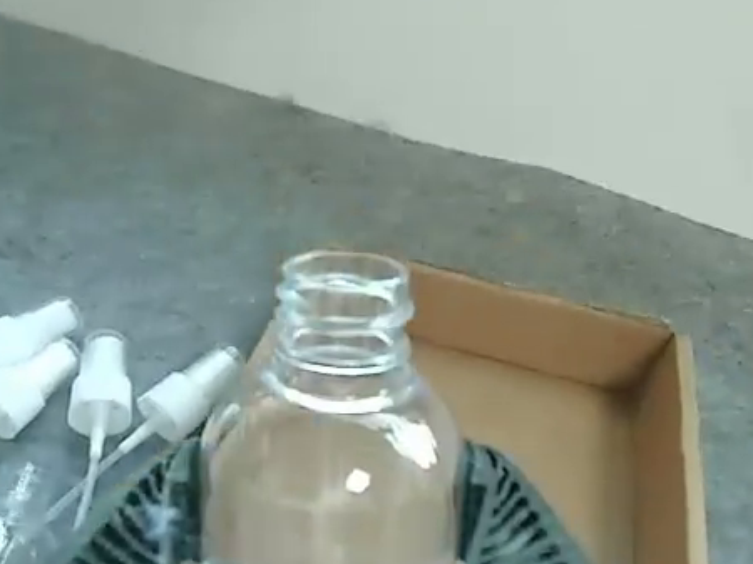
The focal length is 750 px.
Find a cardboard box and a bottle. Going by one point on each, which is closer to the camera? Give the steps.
Cardboard box: pixel (581, 390), depth ≈ 32.2 cm
Bottle: pixel (332, 454), depth ≈ 10.5 cm
Comparison: 10.5 < 32.2
Closer: bottle
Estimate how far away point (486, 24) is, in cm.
41.2
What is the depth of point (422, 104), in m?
0.45
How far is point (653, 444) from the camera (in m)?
0.28
